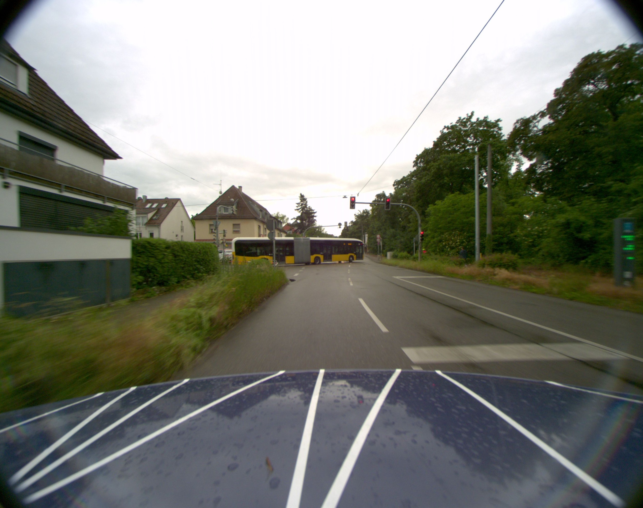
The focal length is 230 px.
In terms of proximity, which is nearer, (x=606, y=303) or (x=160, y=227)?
(x=606, y=303)

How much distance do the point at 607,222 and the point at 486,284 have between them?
779 centimetres

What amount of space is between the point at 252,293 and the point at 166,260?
4492 mm

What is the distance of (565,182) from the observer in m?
16.2

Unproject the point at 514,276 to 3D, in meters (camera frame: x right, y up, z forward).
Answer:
(9.04, -0.92, 10.64)

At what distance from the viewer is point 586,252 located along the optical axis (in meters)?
12.2

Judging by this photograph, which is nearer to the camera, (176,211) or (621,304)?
(621,304)

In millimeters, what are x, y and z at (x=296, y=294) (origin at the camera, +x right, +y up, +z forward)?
(-1063, -1528, 9043)

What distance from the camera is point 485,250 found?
22537mm

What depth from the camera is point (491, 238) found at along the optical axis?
1956cm

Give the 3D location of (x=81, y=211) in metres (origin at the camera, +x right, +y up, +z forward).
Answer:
(-10.44, 1.93, 9.77)

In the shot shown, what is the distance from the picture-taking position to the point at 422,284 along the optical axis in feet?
36.0

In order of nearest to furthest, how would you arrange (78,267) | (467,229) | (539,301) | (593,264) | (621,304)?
(78,267), (621,304), (539,301), (593,264), (467,229)

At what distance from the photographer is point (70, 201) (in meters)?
9.25

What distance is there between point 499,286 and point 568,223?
6.23 m

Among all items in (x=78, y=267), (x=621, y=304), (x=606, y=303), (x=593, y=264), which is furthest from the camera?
(x=593, y=264)

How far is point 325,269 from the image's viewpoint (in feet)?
65.2

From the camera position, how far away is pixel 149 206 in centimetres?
4067

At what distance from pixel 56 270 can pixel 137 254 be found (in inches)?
105

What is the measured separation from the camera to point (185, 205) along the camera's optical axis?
4394cm

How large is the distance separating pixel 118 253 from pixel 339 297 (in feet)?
22.7

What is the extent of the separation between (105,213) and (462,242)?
27.4m

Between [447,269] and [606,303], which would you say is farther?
[447,269]
